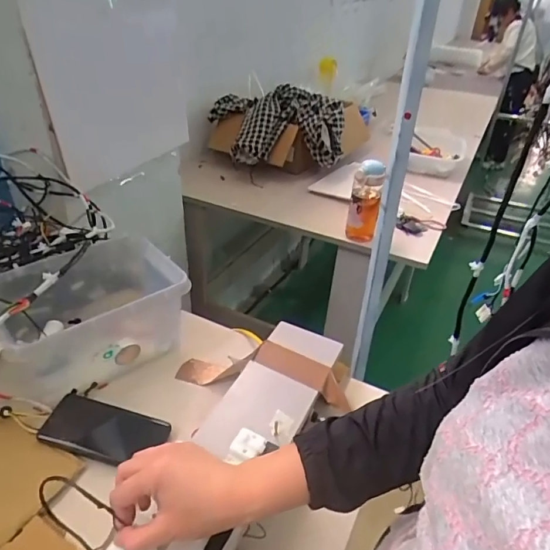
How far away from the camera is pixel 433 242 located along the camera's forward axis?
122.6cm

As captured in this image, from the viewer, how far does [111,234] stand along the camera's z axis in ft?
2.684

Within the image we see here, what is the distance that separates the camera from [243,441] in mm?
484

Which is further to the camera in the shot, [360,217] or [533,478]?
[360,217]

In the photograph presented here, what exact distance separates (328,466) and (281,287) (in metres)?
2.231

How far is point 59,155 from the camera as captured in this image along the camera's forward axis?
0.881 metres

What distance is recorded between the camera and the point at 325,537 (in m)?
0.518

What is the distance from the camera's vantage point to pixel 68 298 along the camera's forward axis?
0.832 meters

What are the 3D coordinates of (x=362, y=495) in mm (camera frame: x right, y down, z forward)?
(82, 207, 418)

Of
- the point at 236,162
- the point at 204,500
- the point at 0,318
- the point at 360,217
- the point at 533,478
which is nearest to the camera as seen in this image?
the point at 533,478

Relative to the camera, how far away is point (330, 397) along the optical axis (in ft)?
2.071

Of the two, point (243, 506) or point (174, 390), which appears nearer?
point (243, 506)

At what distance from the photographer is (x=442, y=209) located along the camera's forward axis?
4.575ft

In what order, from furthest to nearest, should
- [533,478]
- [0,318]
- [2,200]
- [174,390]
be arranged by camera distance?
[2,200] > [174,390] > [0,318] > [533,478]

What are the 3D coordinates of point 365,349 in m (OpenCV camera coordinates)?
(0.197, 0.164, 0.976)

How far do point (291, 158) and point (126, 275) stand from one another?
31.58 inches

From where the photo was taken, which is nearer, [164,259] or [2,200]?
[164,259]

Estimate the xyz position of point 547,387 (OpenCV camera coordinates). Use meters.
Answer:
(0.149, 0.062, 0.244)

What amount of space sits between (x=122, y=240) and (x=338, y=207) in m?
0.722

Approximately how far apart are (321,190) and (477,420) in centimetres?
120.0

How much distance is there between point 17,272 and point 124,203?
1.705ft

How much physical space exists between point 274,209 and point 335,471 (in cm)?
99.6

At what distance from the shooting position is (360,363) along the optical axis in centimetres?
98.3
